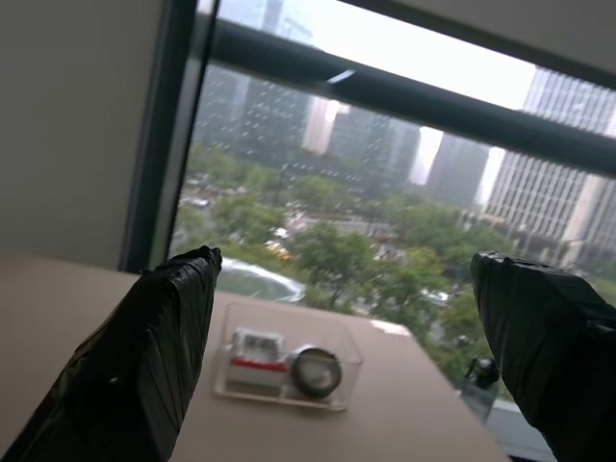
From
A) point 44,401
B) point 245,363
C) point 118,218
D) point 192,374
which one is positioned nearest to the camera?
point 44,401

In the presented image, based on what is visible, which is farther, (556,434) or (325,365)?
(325,365)

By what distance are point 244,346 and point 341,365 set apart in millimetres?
123

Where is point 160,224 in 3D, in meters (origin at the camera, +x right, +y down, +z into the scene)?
(-0.318, -0.012, 0.840)

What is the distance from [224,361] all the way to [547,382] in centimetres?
40.1

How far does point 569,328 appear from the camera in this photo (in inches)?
2.54

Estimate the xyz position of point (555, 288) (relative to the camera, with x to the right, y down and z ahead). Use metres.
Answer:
(0.048, 0.011, 0.071)

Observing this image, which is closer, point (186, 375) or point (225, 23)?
point (186, 375)

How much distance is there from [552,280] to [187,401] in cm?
7.7

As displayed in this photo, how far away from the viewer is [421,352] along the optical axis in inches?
26.60

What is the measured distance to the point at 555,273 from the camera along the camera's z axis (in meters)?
0.077

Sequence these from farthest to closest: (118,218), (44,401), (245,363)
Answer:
(118,218)
(245,363)
(44,401)

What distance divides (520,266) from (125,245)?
81.5 centimetres

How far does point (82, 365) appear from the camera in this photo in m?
0.059

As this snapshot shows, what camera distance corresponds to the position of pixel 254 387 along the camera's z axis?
0.412 metres

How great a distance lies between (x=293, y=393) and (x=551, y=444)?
1.273 feet

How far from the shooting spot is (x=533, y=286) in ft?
0.243

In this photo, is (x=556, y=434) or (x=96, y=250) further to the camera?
(x=96, y=250)

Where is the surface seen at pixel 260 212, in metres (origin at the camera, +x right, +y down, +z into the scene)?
(-0.118, -0.050, 1.039)

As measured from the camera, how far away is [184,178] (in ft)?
3.122

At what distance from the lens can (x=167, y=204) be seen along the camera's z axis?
2.941ft

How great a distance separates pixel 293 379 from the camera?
42.6 cm
